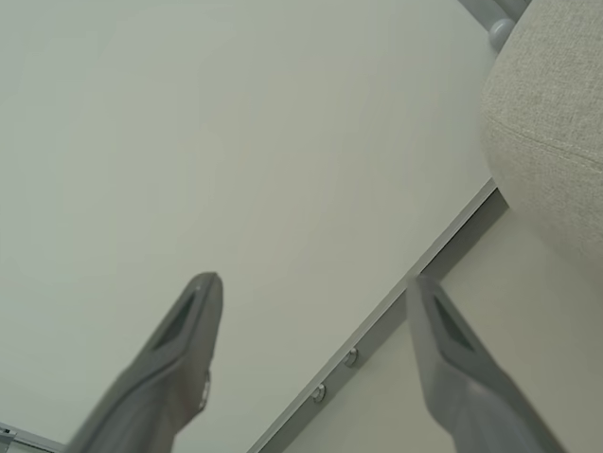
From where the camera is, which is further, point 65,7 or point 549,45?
point 65,7

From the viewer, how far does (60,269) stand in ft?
2.211

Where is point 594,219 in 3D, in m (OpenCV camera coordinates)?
(0.174, -0.004, 0.276)

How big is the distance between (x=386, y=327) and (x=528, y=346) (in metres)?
0.296

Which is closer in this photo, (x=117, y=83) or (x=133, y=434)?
(x=133, y=434)

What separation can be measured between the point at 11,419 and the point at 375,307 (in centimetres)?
65.3

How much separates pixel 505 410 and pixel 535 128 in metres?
0.287

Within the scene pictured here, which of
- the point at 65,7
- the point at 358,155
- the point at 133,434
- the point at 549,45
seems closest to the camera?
the point at 133,434

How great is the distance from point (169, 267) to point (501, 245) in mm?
515

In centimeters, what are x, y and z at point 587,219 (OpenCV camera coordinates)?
(17.4, -0.4, 28.2)

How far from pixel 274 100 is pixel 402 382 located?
0.485m

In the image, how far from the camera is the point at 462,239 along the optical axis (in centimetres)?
81.5

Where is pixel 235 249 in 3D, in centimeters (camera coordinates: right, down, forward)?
(-10.0, 3.6, 70.3)

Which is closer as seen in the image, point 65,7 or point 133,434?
point 133,434

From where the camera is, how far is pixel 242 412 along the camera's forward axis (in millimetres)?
841

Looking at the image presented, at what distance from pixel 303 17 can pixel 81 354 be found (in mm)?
609

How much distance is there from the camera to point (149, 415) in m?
0.073

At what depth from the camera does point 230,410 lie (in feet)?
2.738

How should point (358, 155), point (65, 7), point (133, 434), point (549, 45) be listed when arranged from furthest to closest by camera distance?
point (358, 155) > point (65, 7) > point (549, 45) > point (133, 434)

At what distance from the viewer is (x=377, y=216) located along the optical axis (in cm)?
71.6

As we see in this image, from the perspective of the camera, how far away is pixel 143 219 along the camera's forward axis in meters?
0.664

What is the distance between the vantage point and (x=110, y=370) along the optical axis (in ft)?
2.483

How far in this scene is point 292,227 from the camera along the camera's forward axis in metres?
0.702
